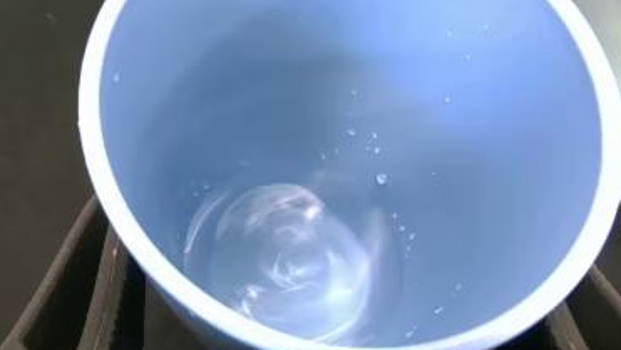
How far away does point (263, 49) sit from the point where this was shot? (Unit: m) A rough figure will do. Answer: 0.12 m
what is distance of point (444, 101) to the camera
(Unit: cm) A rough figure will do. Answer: 12 cm
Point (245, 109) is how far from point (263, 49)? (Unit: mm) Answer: 19 mm
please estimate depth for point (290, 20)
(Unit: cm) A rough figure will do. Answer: 12 cm
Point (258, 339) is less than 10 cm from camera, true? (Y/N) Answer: Y
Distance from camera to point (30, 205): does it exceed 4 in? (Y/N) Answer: Y
